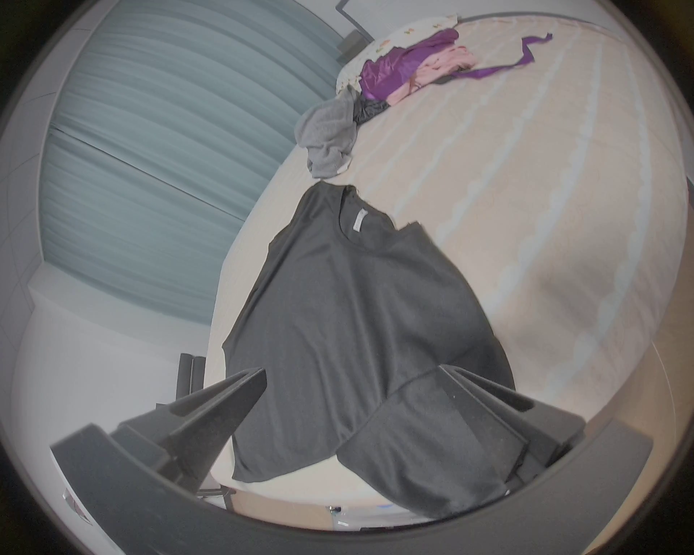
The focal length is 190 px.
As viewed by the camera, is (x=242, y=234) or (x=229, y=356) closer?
(x=229, y=356)

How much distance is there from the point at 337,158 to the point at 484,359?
40.1cm

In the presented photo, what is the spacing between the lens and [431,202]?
0.192 meters

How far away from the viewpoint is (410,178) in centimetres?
22.6

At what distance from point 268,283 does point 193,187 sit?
1.483m

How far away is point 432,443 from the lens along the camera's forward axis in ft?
0.349

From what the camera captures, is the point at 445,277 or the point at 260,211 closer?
the point at 445,277

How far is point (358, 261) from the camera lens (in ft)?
0.770

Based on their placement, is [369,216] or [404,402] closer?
[404,402]

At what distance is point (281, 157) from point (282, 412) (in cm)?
161.5

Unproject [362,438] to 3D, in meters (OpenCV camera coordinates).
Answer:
(0.015, 0.151, 0.143)

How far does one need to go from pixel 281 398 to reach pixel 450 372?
273mm

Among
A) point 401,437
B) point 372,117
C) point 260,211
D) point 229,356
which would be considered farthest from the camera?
point 260,211

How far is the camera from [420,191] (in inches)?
8.16

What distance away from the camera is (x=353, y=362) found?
0.613 feet

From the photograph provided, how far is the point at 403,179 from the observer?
0.234 m

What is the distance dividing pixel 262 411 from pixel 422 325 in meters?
0.323

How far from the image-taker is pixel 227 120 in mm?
950

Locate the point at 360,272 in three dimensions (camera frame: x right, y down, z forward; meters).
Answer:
(0.017, -0.005, 0.226)

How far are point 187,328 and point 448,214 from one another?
2.859 metres

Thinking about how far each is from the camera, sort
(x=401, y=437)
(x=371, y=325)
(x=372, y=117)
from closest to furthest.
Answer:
(x=401, y=437)
(x=371, y=325)
(x=372, y=117)

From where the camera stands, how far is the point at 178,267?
1.530m

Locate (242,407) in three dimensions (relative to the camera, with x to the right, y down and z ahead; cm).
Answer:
(-4.6, 5.7, 6.6)
